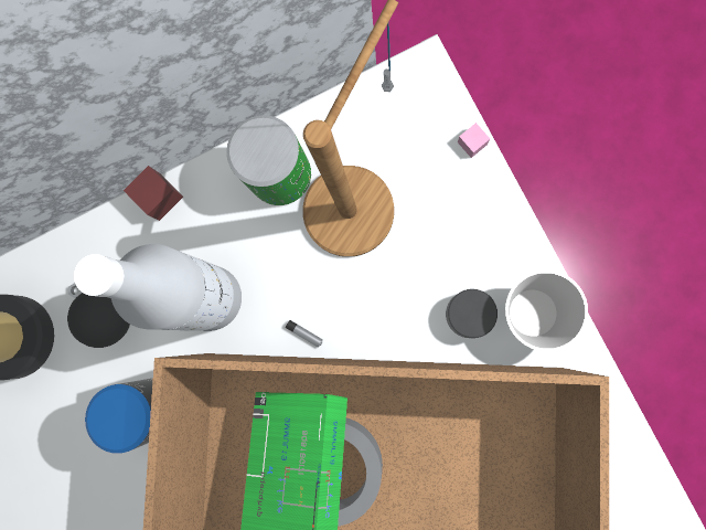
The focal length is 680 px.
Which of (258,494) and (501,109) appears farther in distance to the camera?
(501,109)

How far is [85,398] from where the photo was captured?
789 millimetres

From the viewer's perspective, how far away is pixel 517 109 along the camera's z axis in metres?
1.615

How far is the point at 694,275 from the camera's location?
5.082ft

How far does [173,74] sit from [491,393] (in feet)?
2.270

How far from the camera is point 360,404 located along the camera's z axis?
30.08 inches

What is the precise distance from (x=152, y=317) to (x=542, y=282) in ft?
1.313

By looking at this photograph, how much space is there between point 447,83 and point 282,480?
47.6cm

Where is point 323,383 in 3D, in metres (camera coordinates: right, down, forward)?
(-0.033, 0.133, 0.769)

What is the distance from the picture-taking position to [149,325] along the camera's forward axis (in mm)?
594

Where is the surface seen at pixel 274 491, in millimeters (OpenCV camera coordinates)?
(-77, 221, 668)

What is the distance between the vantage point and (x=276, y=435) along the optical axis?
68.3cm

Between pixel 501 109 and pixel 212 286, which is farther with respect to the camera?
pixel 501 109

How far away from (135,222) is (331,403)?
13.01 inches

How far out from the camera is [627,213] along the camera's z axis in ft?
5.162

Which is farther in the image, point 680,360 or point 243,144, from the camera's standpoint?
point 680,360

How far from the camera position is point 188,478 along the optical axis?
0.702 m
